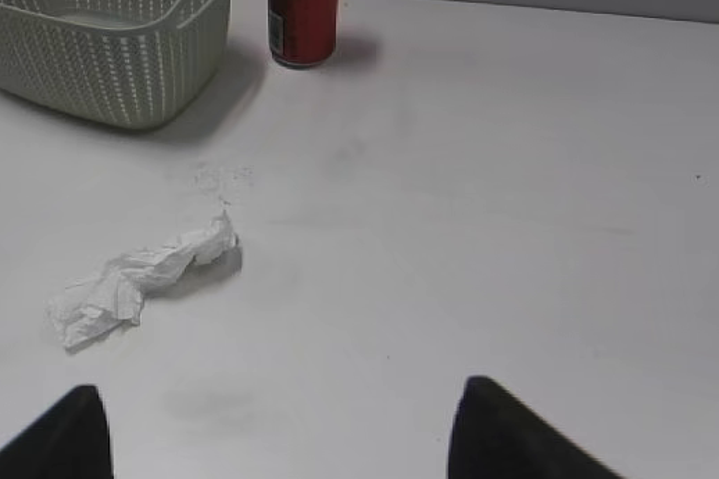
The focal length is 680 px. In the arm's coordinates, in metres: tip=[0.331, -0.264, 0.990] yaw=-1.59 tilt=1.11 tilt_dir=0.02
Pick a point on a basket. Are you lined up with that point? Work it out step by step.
Basket: pixel (113, 56)
Spot straight below the gripper: below the picture
Offset right in the picture ~ -0.114 m
Offset up in the picture ~ 0.343 m
Picture right, in the arm's axes = (cos(yaw), sin(yaw)) = (cos(-1.59), sin(-1.59)) = (-0.019, -1.000)
Picture up, in the arm's axes = (-sin(yaw), cos(yaw)) = (1.000, -0.019)
Move = offset right * picture right + offset up * picture up = -0.114 * (-0.019, -1.000) + 0.343 * (1.000, -0.019) = (0.345, 0.107) m
Target = tip + move = (0.331, -0.264) + (0.345, 0.107) = (0.676, -0.157) m
Length of the move = sqrt(0.345**2 + 0.107**2) = 0.361 m
Lined up (within 0.02 m)? 0.361 >= 0.02, so no
